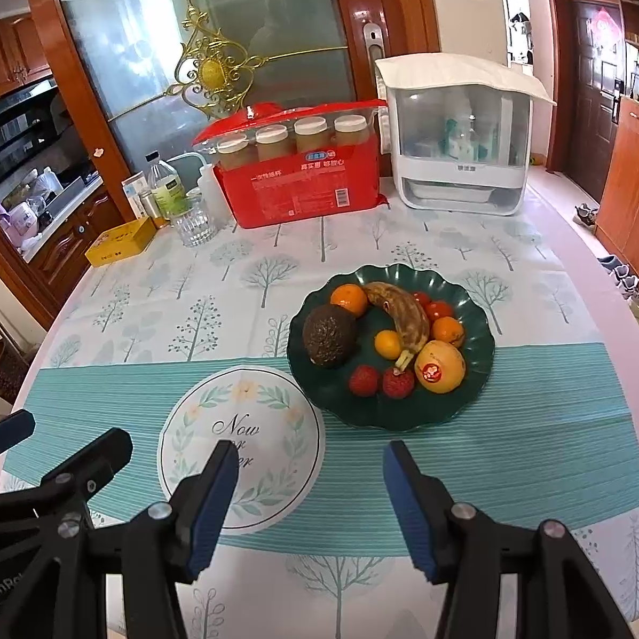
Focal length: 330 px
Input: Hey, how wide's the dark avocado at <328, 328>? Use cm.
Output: 5.9 cm
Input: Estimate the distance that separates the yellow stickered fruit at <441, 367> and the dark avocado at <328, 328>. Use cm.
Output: 12.4 cm
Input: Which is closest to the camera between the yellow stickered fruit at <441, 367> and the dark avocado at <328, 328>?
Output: the yellow stickered fruit
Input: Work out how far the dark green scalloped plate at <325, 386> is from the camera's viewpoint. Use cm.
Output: 35.2 cm
